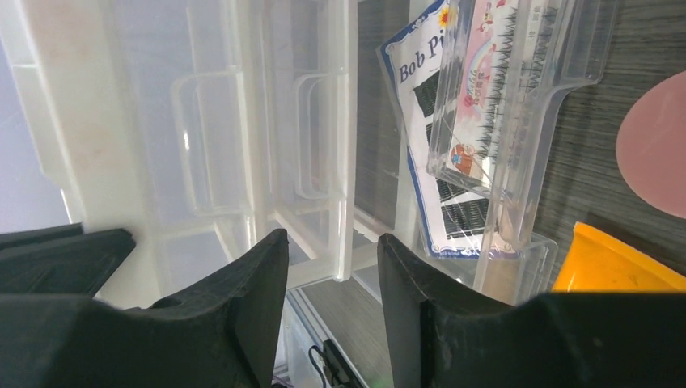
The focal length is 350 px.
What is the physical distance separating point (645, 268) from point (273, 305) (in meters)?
0.16

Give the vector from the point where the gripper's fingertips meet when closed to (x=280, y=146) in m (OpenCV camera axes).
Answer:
(-0.033, -0.050, 0.065)

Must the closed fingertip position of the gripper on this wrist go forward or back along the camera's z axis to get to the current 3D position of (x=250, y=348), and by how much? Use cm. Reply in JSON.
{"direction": "back", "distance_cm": 6.4}

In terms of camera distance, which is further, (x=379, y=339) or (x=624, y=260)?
(x=379, y=339)

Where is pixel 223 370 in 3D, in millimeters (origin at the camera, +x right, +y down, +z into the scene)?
(-22, 33, 66)

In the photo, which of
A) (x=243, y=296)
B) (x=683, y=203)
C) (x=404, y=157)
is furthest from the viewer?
(x=404, y=157)

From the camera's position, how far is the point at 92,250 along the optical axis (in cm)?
17.5

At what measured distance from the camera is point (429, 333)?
6.7 cm

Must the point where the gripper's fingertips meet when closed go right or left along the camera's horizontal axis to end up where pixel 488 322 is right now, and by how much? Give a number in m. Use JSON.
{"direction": "right", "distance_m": 0.021}

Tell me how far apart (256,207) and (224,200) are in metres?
0.02

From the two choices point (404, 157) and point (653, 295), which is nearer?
point (653, 295)

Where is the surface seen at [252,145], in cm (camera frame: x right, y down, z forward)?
(-4.9, -3.0, 19.8)

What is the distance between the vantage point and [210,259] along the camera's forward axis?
21.7cm

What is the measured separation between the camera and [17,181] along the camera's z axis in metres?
0.46

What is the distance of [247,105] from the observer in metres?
0.19

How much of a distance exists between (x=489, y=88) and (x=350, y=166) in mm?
95

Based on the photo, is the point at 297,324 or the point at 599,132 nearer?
the point at 599,132

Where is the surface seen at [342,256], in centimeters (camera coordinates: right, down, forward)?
(0.3, 4.4, 26.2)

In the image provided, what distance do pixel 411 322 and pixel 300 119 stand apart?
16.0 centimetres

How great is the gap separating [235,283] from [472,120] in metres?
0.18

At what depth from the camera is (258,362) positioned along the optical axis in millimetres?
93

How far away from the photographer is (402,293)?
94 mm

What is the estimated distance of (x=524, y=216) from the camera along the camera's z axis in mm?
196

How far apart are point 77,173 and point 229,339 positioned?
14.7 cm

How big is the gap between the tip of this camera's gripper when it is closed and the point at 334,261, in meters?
0.12

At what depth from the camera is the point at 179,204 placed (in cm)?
19.6

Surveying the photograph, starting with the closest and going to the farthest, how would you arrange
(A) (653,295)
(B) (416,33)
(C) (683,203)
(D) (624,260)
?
(A) (653,295), (C) (683,203), (D) (624,260), (B) (416,33)
